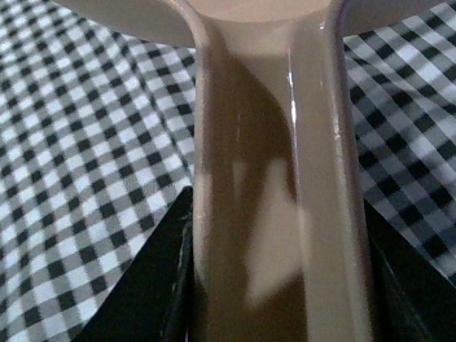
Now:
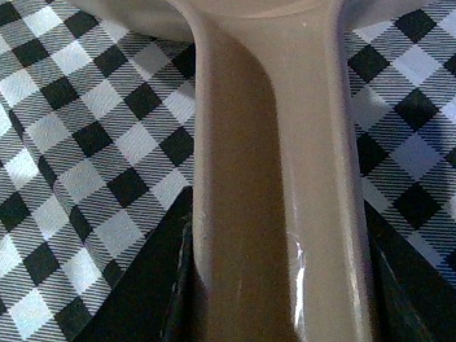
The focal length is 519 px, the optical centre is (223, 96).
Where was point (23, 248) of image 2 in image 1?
hidden
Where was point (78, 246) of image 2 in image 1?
hidden
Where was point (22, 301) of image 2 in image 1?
hidden
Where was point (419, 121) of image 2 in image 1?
[435, 253]
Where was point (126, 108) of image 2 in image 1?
hidden
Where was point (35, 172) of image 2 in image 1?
hidden
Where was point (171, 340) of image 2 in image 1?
on the gripper
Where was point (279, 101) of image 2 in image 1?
moved
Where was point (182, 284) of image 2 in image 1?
on the gripper
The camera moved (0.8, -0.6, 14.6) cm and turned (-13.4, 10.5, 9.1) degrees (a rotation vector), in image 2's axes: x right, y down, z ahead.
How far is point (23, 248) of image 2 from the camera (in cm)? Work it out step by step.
Same point in image 1: hidden, so can't triangulate
Depth by eye ≈ 16.3 cm
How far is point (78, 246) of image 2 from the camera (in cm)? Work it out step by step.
Same point in image 1: hidden, so can't triangulate
Depth by eye ≈ 15.9 cm
